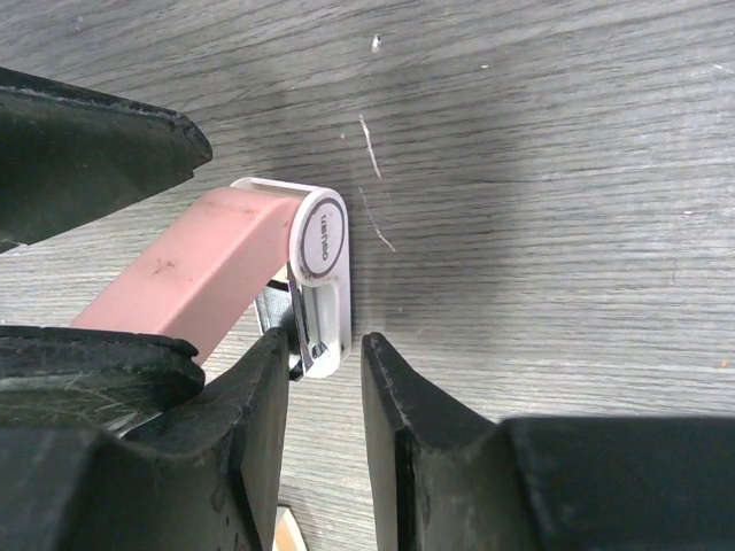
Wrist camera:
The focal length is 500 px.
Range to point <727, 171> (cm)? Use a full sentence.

Along the camera's viewing axis, point <727, 171> is 11.0 centimetres out.

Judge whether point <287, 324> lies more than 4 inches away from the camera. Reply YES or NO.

YES

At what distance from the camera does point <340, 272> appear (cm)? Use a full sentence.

The distance from the camera to point <340, 272> is 13.9 centimetres.

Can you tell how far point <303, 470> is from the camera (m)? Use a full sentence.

Relative to the camera, point <303, 470> sits at a depth of 0.198 metres.

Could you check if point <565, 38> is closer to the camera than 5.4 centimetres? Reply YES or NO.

NO

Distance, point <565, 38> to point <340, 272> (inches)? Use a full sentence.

Going straight from point <565, 38> to point <340, 272> covers 3.0 inches.

